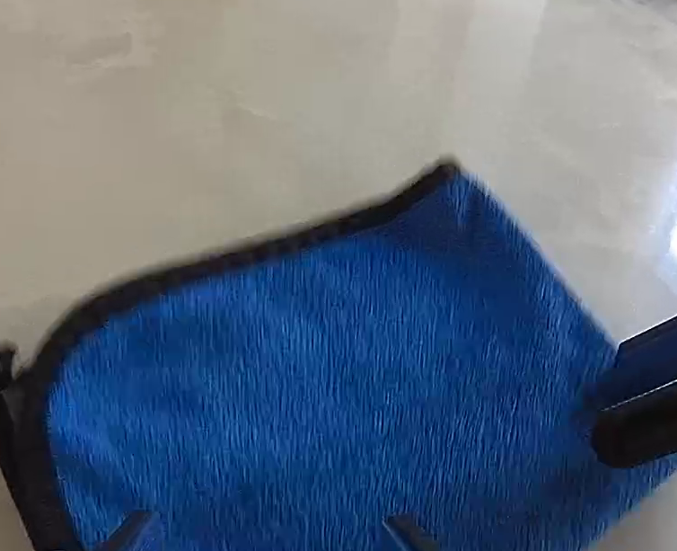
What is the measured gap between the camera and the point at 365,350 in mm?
214

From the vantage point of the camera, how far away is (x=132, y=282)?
0.226m

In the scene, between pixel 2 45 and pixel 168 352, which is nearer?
pixel 168 352

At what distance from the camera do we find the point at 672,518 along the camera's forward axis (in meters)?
0.189

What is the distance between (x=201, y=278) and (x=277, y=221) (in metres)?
0.046

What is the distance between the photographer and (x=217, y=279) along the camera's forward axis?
0.753ft

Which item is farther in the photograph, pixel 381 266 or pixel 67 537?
pixel 381 266

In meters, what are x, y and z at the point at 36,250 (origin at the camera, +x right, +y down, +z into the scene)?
(-0.114, -0.012, 0.241)

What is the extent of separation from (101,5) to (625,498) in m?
0.408

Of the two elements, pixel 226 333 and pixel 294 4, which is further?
pixel 294 4

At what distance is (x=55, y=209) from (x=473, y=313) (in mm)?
168

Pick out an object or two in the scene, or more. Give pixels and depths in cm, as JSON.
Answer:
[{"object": "pale marble table", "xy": [86, 105], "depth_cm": 31.6}, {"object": "blue towel", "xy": [312, 393], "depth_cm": 20.1}]

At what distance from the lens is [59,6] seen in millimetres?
405

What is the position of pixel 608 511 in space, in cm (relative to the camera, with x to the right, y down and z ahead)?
(8.2, 6.7, 18.2)

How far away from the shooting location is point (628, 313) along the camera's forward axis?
25.1 cm

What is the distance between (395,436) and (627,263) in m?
0.143

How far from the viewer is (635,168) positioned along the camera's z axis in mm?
328

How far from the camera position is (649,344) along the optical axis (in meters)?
0.190
